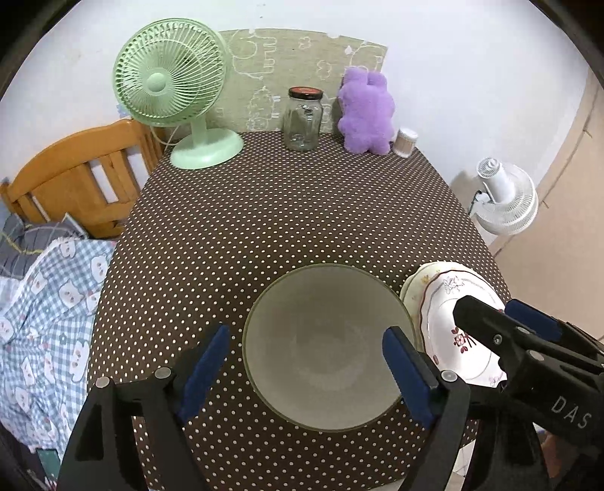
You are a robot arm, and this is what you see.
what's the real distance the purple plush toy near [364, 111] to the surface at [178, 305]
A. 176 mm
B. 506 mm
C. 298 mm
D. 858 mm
B
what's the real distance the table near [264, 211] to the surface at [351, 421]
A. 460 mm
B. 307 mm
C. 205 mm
B
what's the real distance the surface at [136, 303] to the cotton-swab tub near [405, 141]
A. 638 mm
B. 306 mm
A
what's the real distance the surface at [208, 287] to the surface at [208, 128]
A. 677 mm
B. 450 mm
B
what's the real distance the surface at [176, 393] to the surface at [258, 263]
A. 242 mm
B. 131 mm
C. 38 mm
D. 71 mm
A
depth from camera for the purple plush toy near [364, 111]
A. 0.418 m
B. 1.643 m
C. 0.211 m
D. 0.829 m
A
